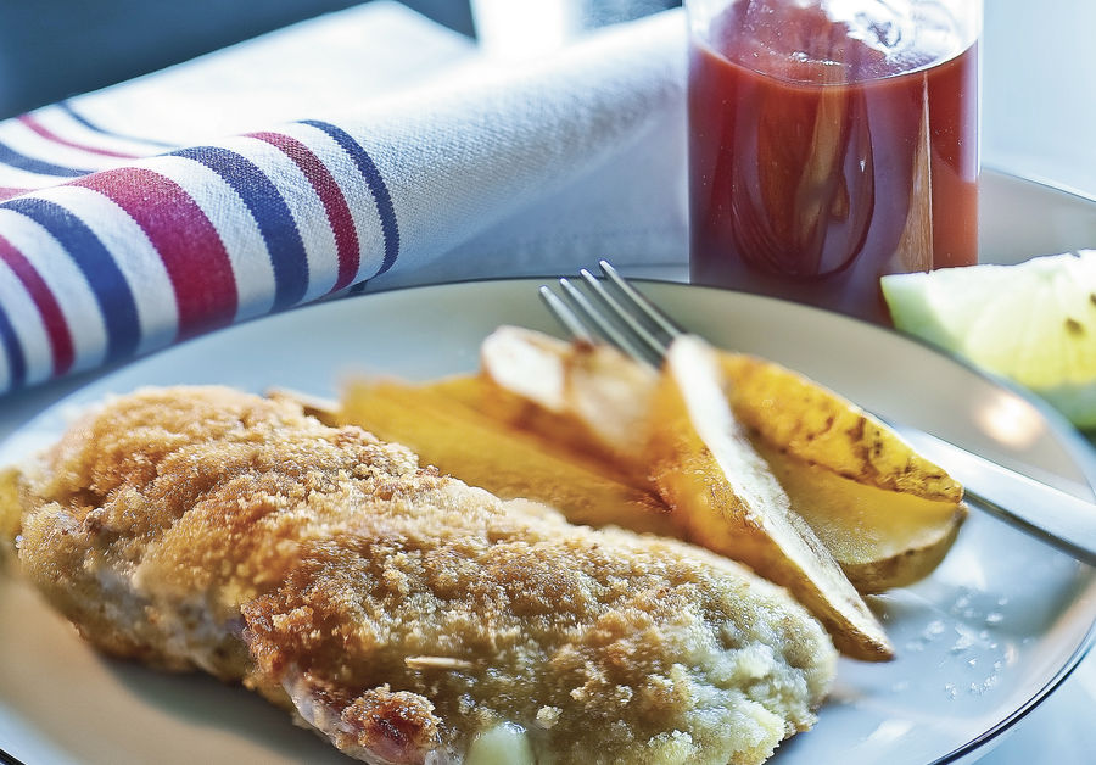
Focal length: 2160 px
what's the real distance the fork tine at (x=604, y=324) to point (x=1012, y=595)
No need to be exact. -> 113 mm
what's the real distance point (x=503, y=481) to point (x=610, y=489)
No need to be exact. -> 20 mm
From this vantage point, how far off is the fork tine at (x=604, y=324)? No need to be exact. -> 460 mm
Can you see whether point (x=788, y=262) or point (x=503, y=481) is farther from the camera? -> Point (x=788, y=262)
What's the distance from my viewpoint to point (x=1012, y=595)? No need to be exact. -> 390 mm
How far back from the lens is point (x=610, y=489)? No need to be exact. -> 407 mm
